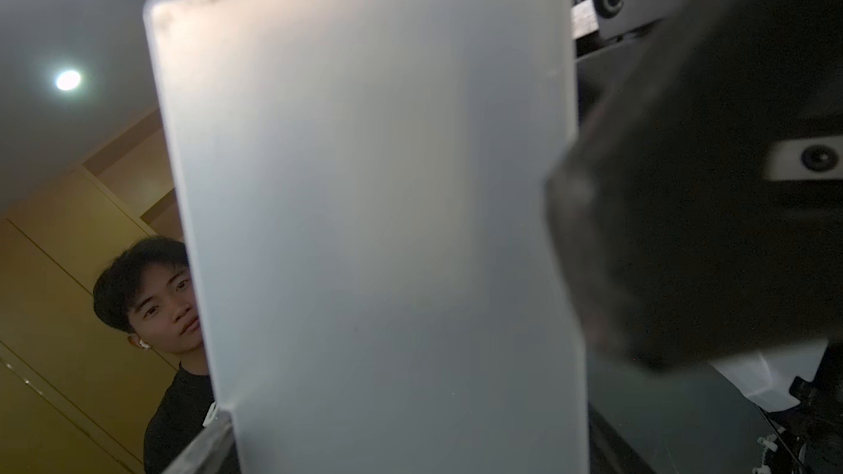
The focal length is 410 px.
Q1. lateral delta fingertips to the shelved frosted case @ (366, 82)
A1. left 0.006 meters

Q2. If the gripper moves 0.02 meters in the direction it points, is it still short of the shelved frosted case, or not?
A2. no

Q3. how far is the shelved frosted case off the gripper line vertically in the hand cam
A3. up 0.072 meters

